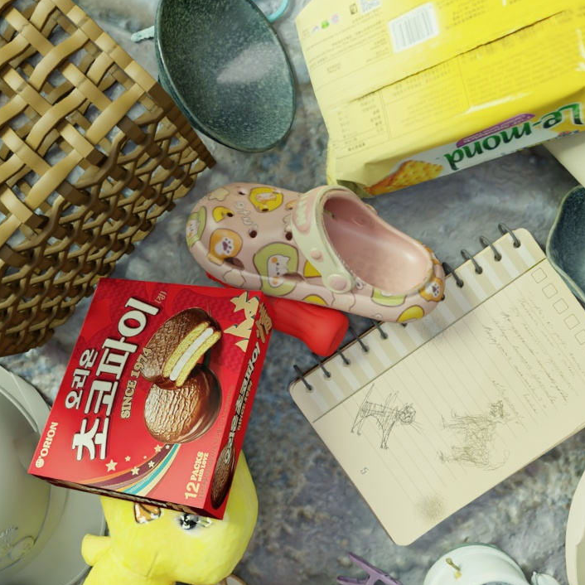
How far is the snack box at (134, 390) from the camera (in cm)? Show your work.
Edges: (180, 284), (125, 500)
True span parallel to the image plane: about 15.7 cm
Span in pixels = sqrt((180 - 125)^2 + (500 - 284)^2) = 223 px
Focal length: about 760 px
Depth = focal length * true span / span in pixels = 760 * 15.7 / 223 = 53.5 cm
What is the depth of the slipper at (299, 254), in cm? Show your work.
Edges: (188, 216), (444, 275)
True span parallel to the image plane: about 19.1 cm
Span in pixels = sqrt((444 - 188)^2 + (275 - 216)^2) = 263 px
Depth = focal length * true span / span in pixels = 760 * 19.1 / 263 = 55.2 cm
